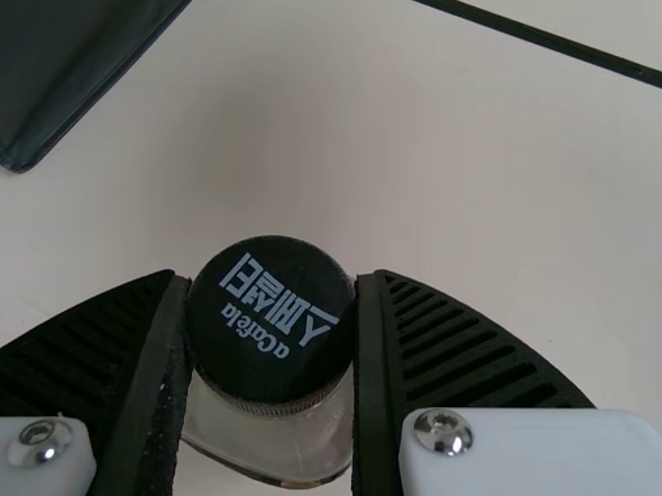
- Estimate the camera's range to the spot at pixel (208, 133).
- 343 mm
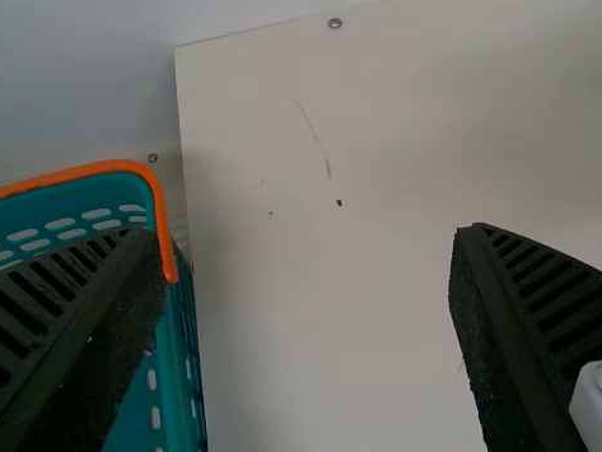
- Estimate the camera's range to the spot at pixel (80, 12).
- 458 mm
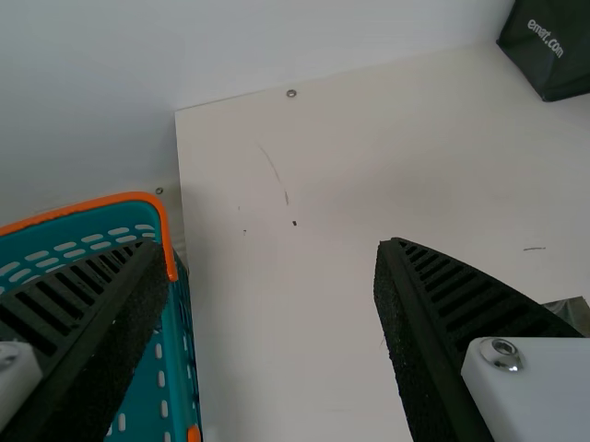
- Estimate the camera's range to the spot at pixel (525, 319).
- 79 mm
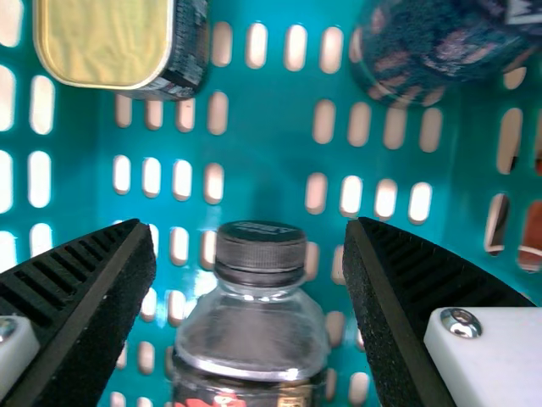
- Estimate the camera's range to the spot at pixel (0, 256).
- 141 mm
